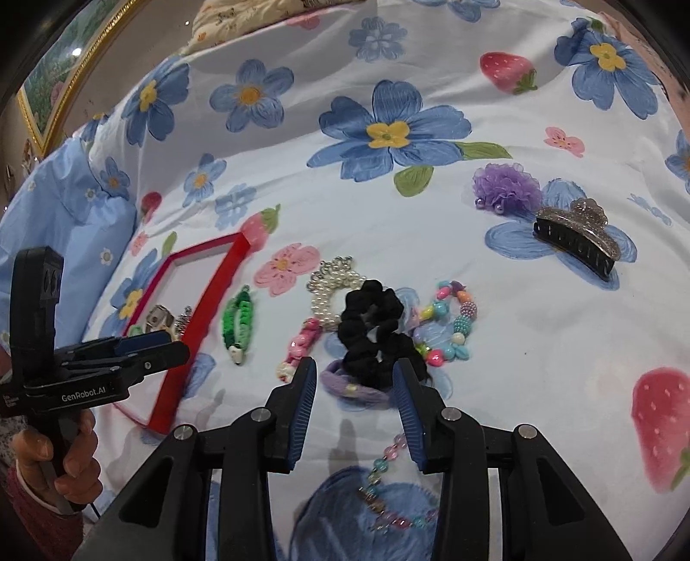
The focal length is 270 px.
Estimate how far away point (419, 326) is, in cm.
19.2
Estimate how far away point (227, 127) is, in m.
0.43
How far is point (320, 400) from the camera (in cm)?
18.1
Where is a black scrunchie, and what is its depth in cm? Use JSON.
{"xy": [370, 306], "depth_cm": 18.9}
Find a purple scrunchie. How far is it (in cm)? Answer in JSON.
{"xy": [336, 380], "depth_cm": 16.8}
